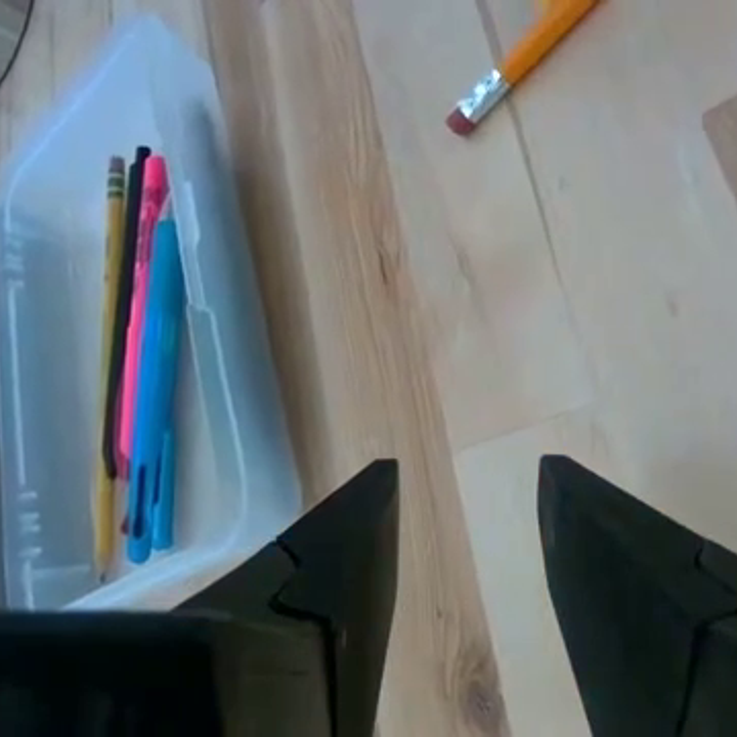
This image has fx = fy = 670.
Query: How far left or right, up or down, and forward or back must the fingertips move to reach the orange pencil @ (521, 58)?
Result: right 0.019 meters, then up 0.075 meters, then forward 0.102 meters
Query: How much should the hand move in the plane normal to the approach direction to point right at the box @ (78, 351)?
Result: left 0.168 meters, then down 0.040 meters
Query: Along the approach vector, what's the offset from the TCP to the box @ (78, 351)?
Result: 0.199 meters
